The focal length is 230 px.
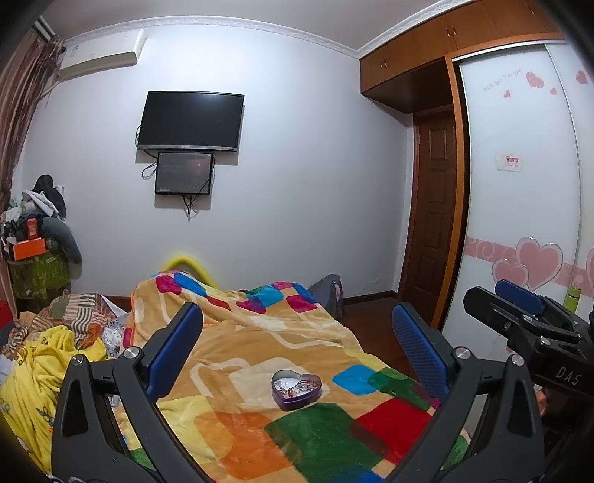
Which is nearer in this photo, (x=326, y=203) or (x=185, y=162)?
(x=185, y=162)

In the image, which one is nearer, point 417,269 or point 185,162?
point 185,162

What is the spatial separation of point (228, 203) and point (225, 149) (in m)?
0.381

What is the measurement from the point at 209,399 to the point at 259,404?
99 mm

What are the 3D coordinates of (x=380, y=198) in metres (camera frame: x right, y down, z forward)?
(0.785, -0.391, 2.048)

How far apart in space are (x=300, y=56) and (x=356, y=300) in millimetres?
2344

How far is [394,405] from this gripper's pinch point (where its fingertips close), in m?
0.395

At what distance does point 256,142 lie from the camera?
153.8cm

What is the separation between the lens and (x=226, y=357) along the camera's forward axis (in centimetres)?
46.7

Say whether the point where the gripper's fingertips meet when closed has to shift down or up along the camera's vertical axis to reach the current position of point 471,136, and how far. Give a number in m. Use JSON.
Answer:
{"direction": "up", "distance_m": 0.619}

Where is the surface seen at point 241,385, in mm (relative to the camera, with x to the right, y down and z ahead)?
(-115, 302, 394)

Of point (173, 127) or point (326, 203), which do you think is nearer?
point (173, 127)

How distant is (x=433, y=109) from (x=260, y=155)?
67.83 inches

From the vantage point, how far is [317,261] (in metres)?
1.906

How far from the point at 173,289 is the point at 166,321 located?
0.129 m

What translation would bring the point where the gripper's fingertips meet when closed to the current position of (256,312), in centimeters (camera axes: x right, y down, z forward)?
(-17.1, 27.0, 78.4)

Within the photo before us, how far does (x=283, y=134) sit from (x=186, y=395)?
168.2 centimetres

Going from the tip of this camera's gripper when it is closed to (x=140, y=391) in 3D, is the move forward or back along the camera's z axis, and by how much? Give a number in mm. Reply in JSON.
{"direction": "back", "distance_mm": 84}

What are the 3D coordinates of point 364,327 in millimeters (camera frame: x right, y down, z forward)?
(549, 723, 1726)

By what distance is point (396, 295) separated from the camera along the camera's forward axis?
89.72 inches

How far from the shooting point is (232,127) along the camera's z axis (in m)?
1.387

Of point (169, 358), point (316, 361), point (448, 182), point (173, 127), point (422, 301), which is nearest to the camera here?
point (169, 358)

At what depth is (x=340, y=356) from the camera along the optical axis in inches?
20.55

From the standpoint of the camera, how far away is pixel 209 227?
1525 mm

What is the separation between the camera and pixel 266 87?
4.830 ft

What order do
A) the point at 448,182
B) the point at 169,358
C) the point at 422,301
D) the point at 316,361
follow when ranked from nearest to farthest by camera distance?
1. the point at 169,358
2. the point at 316,361
3. the point at 448,182
4. the point at 422,301

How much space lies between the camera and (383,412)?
0.313 m
